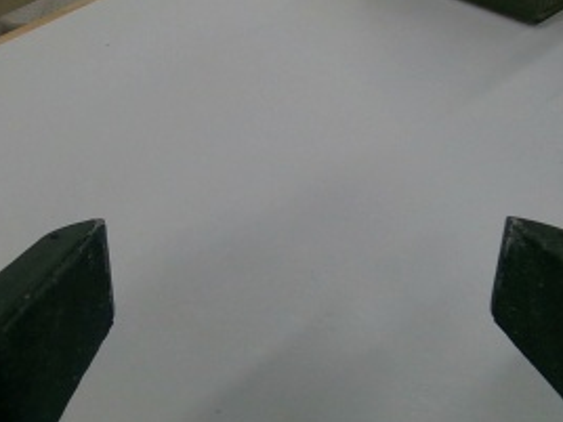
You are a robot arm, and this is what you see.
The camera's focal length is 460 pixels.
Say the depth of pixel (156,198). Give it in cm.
About 19.4 centimeters.
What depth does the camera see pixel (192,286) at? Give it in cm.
About 16.2 centimeters.
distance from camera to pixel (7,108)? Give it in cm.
About 26.6 centimeters.
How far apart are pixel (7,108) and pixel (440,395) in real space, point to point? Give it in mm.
About 277 millimeters.
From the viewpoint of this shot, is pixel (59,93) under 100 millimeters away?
Nope.
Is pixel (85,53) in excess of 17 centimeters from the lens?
Yep.
